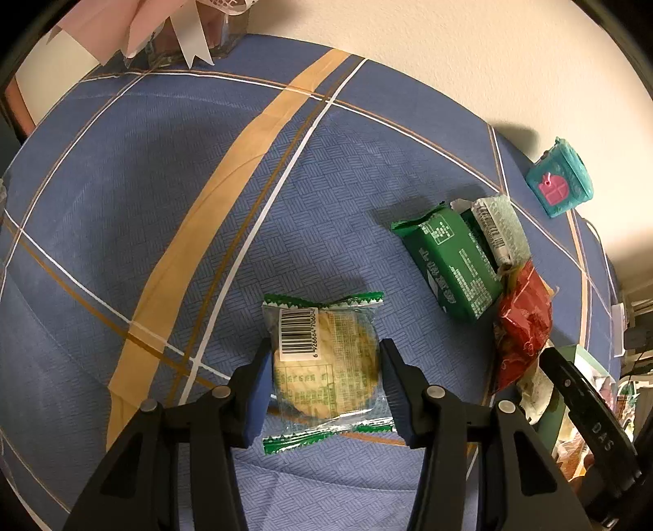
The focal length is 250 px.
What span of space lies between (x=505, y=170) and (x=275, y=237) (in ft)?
0.913

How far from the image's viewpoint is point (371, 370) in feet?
0.339

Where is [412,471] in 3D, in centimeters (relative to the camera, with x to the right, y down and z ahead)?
(5.6, 12.1, 11.9)

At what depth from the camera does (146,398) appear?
0.324 ft

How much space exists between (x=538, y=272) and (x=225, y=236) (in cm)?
27.8

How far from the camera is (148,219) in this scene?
12.4cm

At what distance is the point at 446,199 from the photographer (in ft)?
0.578

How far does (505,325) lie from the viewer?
118 millimetres

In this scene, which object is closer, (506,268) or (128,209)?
(128,209)

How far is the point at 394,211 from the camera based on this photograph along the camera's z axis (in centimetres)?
16.1

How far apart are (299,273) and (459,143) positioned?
0.718 feet

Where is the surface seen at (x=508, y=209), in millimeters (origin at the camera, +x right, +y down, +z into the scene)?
(149, -58, 158)

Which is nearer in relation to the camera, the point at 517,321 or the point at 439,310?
the point at 517,321

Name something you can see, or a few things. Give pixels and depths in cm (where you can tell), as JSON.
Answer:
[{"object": "green box", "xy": [453, 262], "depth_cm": 13.3}, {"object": "clear-wrapped round cracker packet", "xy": [325, 364]}, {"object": "blue checked tablecloth", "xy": [163, 204], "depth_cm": 12.9}]

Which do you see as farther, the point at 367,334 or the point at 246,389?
the point at 367,334

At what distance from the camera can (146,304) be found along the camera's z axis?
0.369 ft

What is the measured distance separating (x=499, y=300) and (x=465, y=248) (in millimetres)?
67

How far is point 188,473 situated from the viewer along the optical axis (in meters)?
0.092
